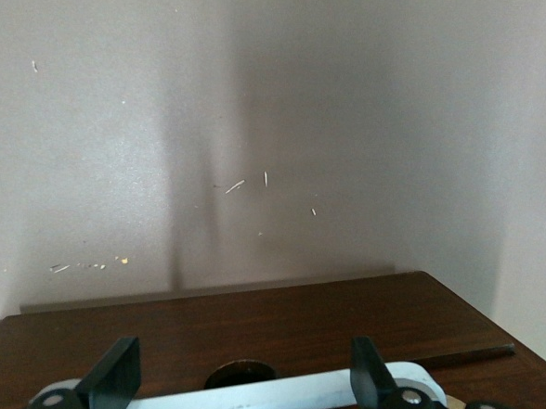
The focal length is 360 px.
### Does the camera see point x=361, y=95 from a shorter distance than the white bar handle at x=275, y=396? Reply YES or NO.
NO

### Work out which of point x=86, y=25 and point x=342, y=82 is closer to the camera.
point x=86, y=25

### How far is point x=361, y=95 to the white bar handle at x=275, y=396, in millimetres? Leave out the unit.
217

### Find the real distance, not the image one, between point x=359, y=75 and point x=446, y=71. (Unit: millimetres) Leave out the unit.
71

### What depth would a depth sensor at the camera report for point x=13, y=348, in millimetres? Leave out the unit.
223

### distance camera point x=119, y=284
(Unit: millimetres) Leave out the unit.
274

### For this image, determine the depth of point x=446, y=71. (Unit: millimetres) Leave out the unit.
279

